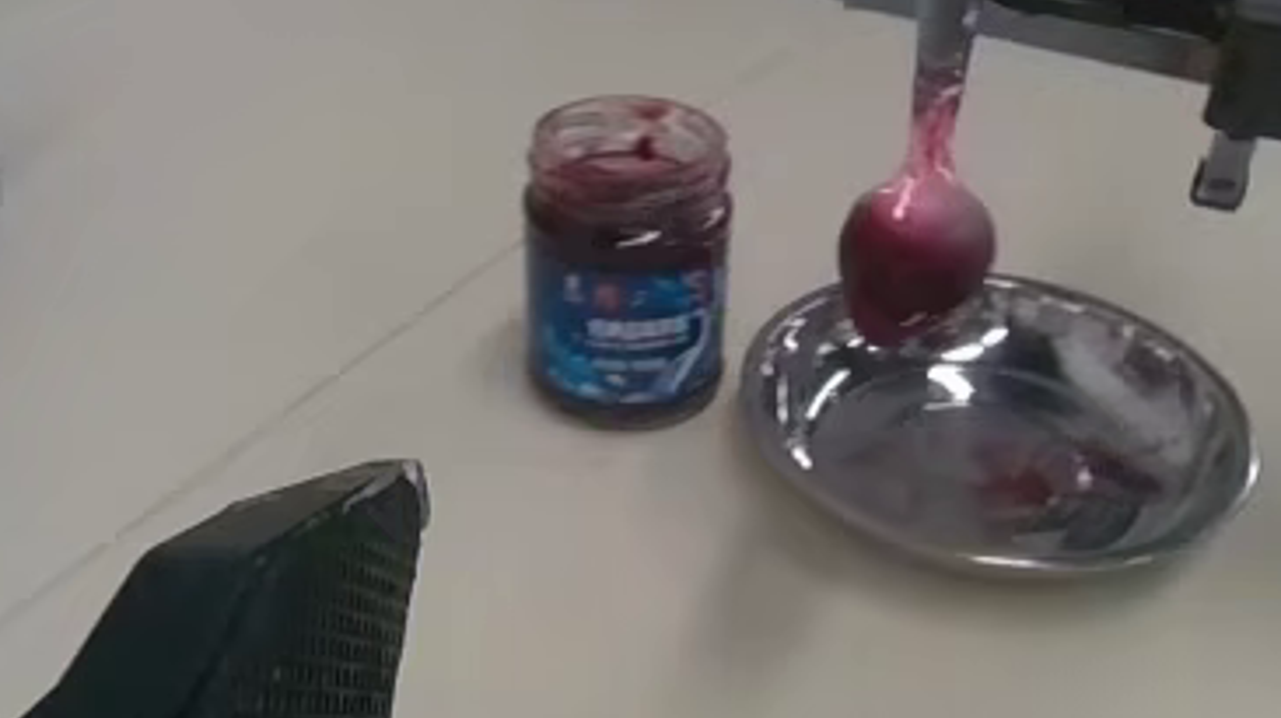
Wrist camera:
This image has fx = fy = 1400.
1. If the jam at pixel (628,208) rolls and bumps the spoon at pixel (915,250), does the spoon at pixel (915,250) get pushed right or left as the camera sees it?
right
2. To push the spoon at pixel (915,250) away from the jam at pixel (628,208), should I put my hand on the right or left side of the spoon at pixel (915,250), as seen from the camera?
left
